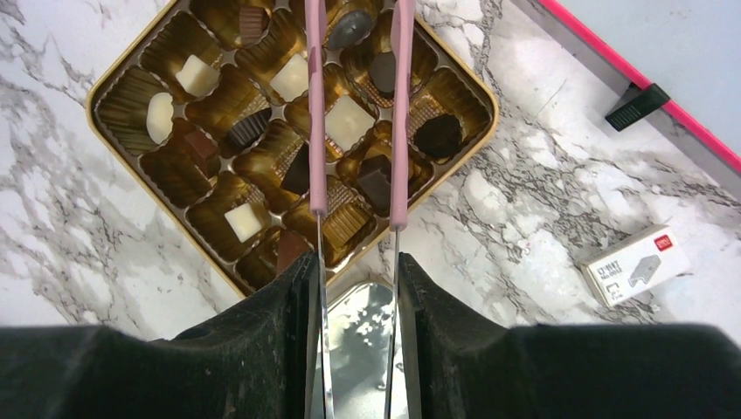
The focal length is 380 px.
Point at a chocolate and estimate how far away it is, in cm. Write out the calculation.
Pixel: (349, 122)
Edges: (332, 138), (360, 106)
Apparent size = sqrt((360 - 332)^2 + (138 - 106)^2) = 43 px
Actual size: about 2.7 cm
Depth = focal length * actual size / apparent size = 380 * 2.7 / 43 = 23.9 cm
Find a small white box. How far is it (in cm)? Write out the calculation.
Pixel: (633, 266)
Edges: (591, 288), (677, 243)
Apparent size = sqrt((677 - 591)^2 + (288 - 243)^2) = 97 px
Actual size: about 5.7 cm
Depth = focal length * actual size / apparent size = 380 * 5.7 / 97 = 22.3 cm
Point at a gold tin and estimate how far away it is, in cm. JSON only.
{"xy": [118, 100], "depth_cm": 23.6}
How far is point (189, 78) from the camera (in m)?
0.231
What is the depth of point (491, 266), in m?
0.260
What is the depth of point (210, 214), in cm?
23.3
